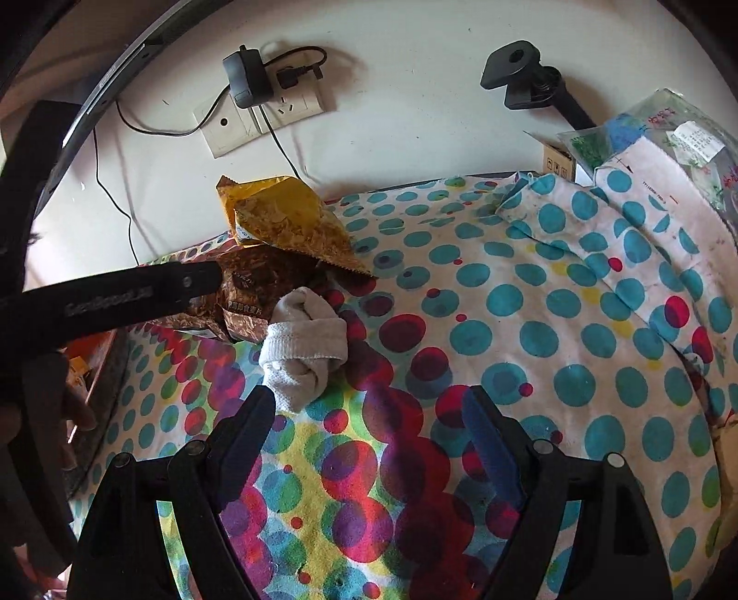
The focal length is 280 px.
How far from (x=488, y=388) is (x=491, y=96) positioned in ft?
1.035

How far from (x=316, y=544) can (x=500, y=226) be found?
25.4 centimetres

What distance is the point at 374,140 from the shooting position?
0.295 meters

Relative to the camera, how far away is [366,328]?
0.179 metres

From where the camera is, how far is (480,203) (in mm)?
246

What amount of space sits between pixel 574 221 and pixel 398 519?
22.3cm

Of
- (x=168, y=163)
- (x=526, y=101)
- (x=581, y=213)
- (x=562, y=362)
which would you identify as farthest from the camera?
(x=168, y=163)

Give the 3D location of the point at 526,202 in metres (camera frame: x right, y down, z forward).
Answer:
(0.127, -0.089, 0.189)

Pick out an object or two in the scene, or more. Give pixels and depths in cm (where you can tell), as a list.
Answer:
- rolled grey sock [304, 341]: 14.4 cm
- black clamp mount [520, 74]

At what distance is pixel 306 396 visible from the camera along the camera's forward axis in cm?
14.3

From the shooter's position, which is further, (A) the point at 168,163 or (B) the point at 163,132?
(A) the point at 168,163

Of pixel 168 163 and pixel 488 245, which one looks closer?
pixel 488 245

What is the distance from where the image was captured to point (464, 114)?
0.838ft

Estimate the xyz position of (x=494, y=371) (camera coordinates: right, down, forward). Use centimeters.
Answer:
(6.5, 3.0, 13.4)

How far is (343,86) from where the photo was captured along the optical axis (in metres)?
0.246

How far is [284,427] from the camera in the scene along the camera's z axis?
0.147 metres

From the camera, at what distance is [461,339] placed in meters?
0.154

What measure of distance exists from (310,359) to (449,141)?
0.975 feet
